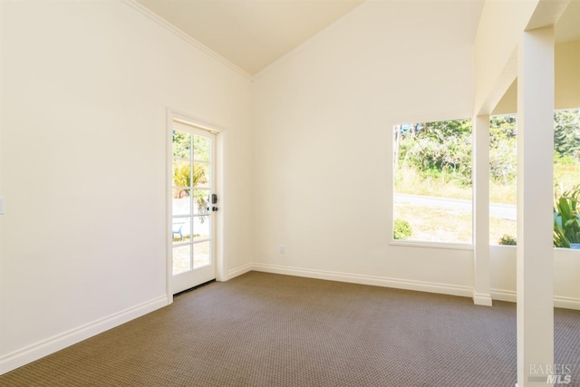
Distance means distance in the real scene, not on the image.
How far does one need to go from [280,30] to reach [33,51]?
2802 millimetres

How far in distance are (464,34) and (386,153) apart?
5.37ft

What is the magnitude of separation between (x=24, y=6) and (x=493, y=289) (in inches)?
204

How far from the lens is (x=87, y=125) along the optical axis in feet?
8.27

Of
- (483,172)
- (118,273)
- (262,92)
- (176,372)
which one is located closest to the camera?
(176,372)

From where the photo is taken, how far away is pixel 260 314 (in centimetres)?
298

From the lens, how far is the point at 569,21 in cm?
292

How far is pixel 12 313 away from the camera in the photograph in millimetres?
2037

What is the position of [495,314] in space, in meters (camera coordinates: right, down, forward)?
(2.09, 1.24, 2.97)

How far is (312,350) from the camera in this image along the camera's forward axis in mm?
2268

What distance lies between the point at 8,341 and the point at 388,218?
3.80 metres

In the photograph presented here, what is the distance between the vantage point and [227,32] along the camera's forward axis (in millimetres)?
3670

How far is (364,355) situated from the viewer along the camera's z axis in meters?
2.19

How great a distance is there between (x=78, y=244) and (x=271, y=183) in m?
2.73

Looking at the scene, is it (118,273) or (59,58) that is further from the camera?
(118,273)

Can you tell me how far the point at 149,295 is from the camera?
120 inches

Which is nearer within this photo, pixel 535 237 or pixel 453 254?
pixel 535 237

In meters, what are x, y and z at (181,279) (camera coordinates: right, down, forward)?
(-1.33, 1.06, 3.58)

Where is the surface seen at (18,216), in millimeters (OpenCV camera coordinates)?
(-1944, 162, 2090)

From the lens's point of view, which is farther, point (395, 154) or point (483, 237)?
point (395, 154)

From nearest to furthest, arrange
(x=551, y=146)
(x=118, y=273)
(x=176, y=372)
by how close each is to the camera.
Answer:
(x=551, y=146), (x=176, y=372), (x=118, y=273)

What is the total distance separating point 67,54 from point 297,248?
11.3ft

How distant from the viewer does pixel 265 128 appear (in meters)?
4.71
